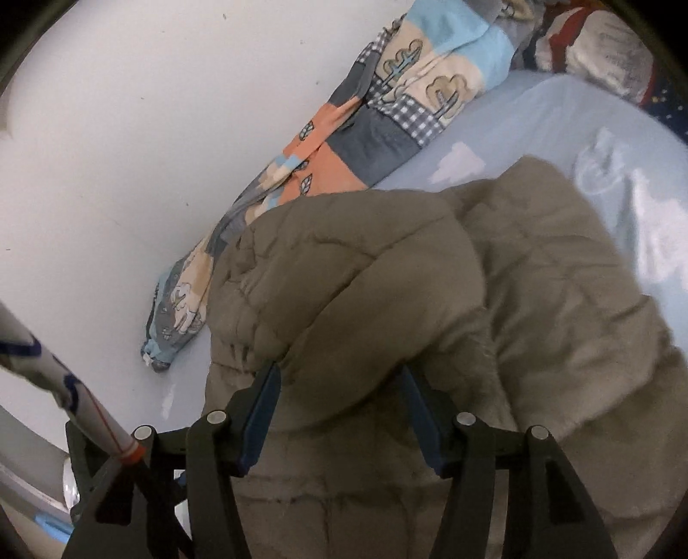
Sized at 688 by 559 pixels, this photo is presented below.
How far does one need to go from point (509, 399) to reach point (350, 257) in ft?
0.383

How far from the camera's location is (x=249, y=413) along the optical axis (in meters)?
0.071

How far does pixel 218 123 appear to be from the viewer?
73.6cm

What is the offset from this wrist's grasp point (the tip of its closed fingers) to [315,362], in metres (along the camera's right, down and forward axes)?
(-0.013, -0.003, 0.001)

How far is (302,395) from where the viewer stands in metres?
0.132

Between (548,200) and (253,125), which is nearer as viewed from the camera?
(548,200)

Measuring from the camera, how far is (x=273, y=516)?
0.173 metres

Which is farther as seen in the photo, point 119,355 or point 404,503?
point 119,355

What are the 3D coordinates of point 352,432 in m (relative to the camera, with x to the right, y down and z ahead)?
(0.008, 0.087, 0.153)

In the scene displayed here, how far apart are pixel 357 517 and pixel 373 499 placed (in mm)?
19

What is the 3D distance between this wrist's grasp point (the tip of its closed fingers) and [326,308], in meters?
0.031

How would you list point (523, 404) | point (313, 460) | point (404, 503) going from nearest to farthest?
point (523, 404) < point (404, 503) < point (313, 460)

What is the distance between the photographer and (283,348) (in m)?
0.141

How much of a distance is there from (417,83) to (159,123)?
3.125ft

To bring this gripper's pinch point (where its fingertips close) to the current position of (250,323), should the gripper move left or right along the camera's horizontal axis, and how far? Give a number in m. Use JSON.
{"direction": "left", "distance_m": 0.054}

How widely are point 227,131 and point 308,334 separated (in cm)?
97.3

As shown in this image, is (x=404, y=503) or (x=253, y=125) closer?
(x=404, y=503)

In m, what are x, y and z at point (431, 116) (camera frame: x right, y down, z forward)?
(0.153, -0.300, 0.347)

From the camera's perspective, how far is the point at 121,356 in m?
0.773

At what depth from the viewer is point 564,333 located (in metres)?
0.098

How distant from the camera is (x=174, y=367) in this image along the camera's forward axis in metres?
0.802

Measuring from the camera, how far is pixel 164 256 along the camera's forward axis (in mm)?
1159

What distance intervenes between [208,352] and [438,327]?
63.7 cm

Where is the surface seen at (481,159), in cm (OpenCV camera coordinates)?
(19.7, -19.0, 29.1)

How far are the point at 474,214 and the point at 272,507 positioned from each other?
0.991ft

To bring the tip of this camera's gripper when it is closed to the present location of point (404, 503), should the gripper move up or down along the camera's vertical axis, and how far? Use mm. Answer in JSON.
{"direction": "down", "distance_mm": 95}

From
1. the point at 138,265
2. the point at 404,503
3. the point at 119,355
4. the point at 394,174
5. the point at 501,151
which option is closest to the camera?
the point at 404,503
